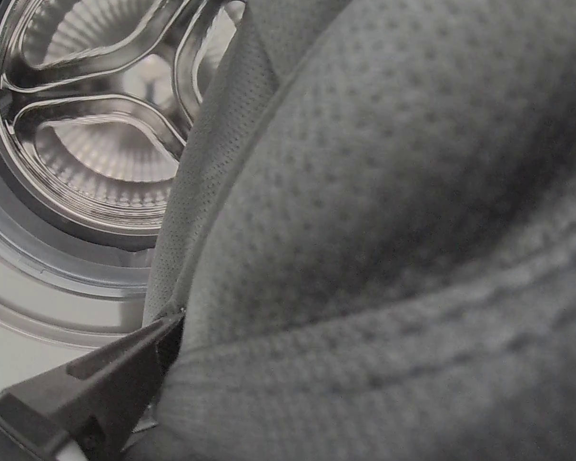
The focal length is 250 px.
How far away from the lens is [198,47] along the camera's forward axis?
33.1 cm

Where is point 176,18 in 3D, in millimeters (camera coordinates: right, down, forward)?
(-183, -328, 286)

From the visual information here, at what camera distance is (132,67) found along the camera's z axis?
0.962 ft

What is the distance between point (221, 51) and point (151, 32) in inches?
5.00

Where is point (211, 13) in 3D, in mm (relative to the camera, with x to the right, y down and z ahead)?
(-138, -364, 315)

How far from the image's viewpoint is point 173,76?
333 mm

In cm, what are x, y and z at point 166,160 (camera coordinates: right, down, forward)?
(-22.1, -12.1, 41.2)

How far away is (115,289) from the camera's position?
17.3 cm

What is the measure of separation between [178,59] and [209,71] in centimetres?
6.0

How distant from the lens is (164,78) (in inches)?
12.98

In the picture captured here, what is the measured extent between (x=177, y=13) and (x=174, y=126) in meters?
0.19

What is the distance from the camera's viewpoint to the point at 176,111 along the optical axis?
1.217ft

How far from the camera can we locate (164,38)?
11.48 inches

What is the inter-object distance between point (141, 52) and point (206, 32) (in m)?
0.12

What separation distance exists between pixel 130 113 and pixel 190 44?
14.9cm

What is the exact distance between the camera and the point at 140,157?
38.4 cm

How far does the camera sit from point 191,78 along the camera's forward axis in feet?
1.16
